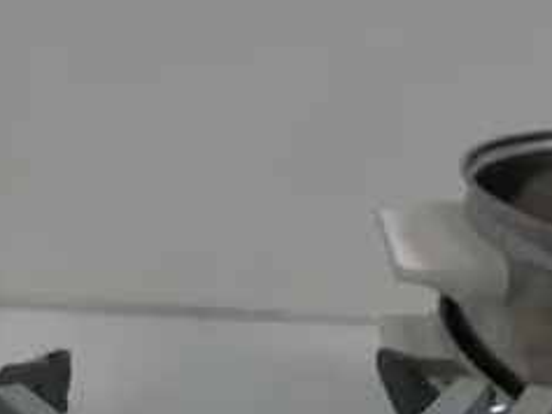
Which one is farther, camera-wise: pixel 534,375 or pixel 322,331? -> Pixel 322,331
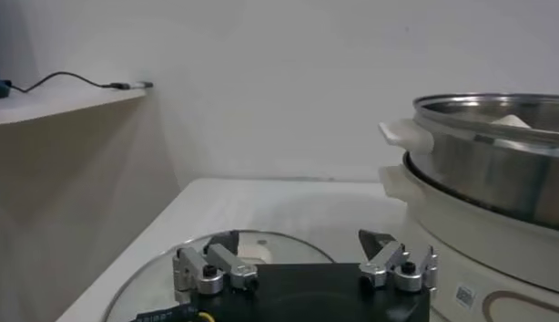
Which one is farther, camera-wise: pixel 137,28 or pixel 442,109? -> Pixel 137,28
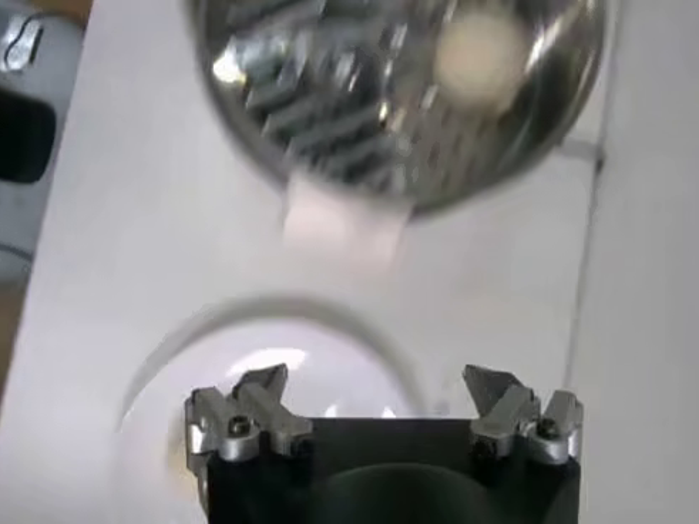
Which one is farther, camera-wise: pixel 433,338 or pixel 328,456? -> Pixel 433,338
